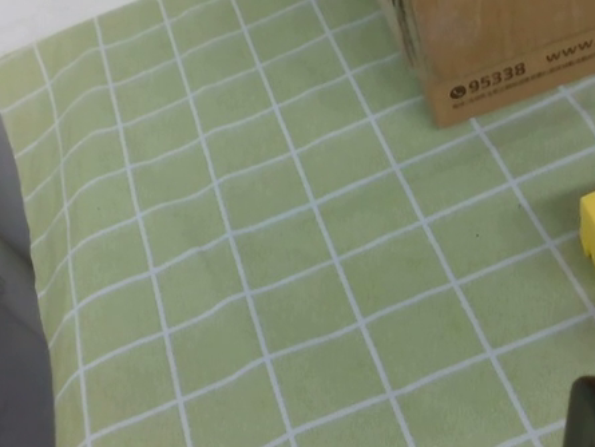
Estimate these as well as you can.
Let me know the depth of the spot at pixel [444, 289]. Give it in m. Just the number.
0.39

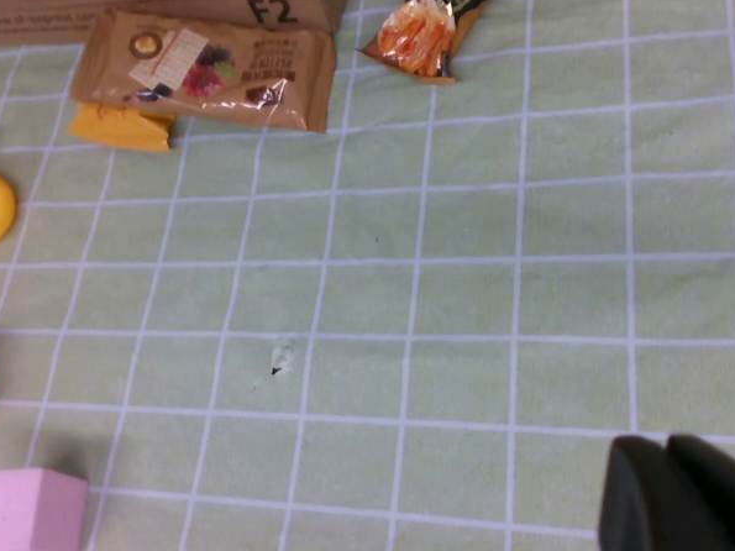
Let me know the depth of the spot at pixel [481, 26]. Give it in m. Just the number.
0.41

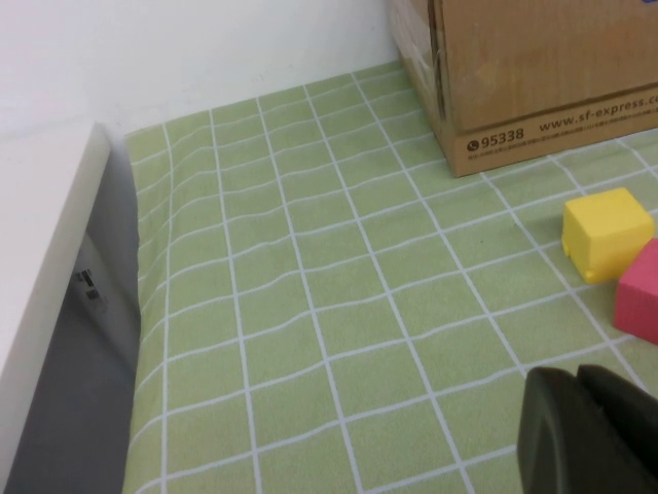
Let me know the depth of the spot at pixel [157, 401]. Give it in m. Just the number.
0.36

